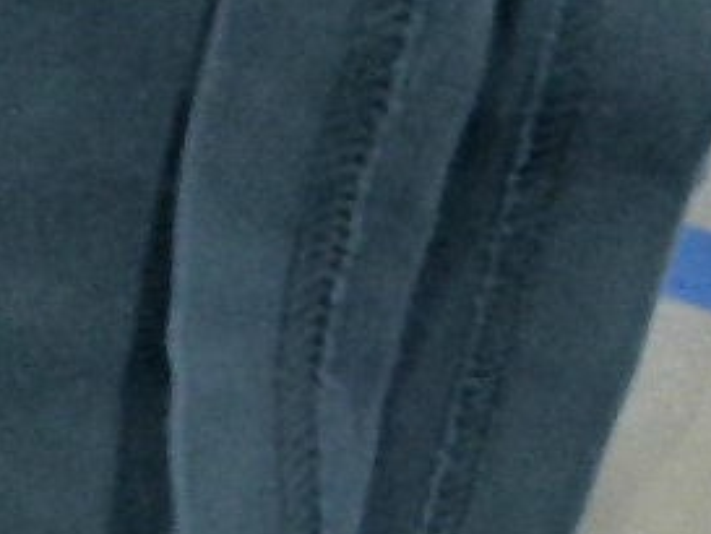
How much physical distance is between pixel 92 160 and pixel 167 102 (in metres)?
0.011

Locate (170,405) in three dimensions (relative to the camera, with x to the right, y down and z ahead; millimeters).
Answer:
(-23, 17, 146)

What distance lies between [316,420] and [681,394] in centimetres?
5.2

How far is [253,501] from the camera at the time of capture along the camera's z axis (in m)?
0.145

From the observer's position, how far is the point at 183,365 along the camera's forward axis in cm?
14.4

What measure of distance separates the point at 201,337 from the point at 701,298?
67mm

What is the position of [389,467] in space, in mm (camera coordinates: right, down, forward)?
(4, 25, 151)

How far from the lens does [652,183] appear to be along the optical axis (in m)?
0.143

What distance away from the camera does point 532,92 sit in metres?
0.140

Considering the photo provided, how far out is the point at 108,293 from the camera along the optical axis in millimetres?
146

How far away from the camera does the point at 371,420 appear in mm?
149

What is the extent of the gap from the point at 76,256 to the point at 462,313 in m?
0.047

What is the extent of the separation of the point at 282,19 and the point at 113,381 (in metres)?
0.048

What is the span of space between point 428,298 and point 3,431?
5.5 centimetres

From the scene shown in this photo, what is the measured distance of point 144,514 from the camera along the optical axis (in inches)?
5.89

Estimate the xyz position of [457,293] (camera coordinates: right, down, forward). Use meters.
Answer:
(0.012, 0.003, 0.148)

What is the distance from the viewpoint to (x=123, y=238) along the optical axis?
0.477ft

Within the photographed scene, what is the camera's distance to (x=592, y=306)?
0.484 ft
